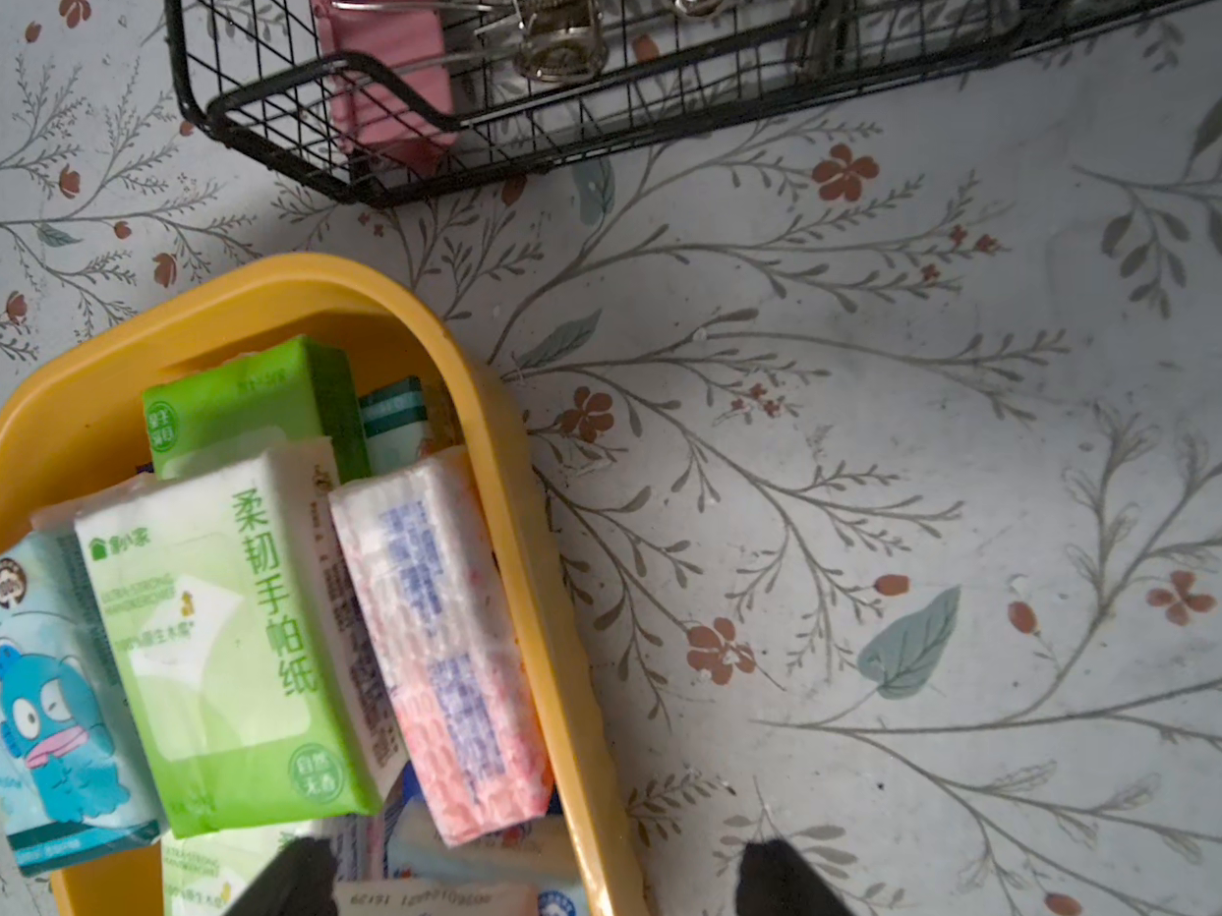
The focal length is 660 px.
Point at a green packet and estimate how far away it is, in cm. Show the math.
Position in the image: (215, 563)
Edges: (201, 474), (284, 822)
Size in the image = √((284 - 201)² + (822 - 474)²) = 358 px
Actual size ≈ 7.3 cm
Distance = focal length × actual size / size in the image = 660 × 7.3 / 358 = 13.5 cm
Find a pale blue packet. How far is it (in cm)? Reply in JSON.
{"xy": [32, 677], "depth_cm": 15.7}
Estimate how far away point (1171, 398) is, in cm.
16.2
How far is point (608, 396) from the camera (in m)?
0.205
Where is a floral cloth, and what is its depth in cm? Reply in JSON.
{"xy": [1009, 382], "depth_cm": 17.3}
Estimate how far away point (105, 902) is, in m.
0.203
